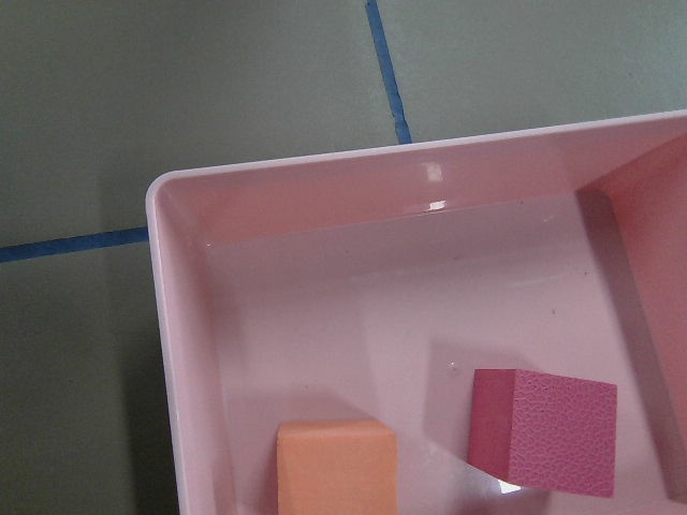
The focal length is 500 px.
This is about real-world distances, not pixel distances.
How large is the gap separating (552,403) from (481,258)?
0.116m

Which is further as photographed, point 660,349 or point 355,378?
point 660,349

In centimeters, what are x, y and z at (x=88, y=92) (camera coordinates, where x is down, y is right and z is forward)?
(-11.9, -18.2, 35.5)

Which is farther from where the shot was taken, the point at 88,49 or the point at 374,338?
the point at 88,49

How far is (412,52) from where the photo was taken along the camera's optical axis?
0.394 metres

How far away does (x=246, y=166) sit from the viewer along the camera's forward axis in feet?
0.812

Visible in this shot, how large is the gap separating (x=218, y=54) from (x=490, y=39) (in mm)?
216

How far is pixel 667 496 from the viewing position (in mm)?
338

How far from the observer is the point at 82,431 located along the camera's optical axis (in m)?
0.306

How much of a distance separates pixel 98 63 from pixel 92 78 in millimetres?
13

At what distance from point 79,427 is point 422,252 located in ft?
0.816

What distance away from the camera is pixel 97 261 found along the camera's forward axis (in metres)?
0.329

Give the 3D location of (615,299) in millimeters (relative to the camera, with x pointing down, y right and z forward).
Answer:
(29, 199, 365)

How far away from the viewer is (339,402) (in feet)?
1.071

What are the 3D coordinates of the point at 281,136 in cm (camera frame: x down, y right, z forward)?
(-9.0, -4.5, 36.5)

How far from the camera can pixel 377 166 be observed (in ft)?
0.887

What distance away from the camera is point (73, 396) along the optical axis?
310 mm

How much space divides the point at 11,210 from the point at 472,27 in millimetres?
369

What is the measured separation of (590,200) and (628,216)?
2.8 cm

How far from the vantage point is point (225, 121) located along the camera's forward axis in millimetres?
362

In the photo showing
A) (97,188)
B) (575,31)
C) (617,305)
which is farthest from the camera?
(575,31)

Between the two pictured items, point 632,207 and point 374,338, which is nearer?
point 374,338

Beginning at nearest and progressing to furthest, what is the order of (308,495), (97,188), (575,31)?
(308,495)
(97,188)
(575,31)
